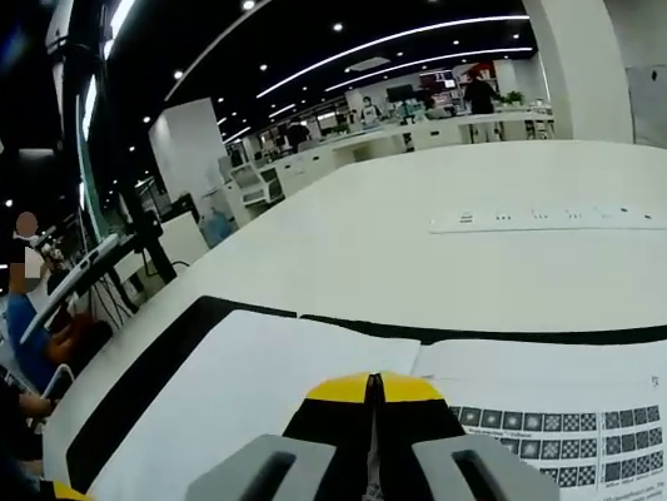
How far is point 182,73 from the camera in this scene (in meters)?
2.681

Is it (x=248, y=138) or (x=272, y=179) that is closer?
(x=272, y=179)

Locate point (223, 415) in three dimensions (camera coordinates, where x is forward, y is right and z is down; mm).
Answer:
(132, -73, 100)

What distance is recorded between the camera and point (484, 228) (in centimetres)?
23.0

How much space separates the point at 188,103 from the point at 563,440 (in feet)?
17.300

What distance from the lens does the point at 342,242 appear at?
1.032 feet

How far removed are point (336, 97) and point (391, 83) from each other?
4.420ft

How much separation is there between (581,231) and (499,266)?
10.5cm

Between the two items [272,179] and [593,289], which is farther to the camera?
[272,179]

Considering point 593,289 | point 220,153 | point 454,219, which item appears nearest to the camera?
point 593,289

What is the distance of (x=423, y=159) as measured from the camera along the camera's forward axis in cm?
63.6

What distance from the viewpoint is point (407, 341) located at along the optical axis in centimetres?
13.7

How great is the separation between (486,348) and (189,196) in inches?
184.48

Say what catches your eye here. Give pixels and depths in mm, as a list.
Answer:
- white power strip (547, 218): 204 mm

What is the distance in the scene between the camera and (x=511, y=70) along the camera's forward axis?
3992mm

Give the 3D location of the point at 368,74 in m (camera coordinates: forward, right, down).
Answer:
(5.112, 0.663, -4.081)

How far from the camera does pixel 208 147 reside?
4.116 m

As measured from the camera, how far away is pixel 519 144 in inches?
21.35
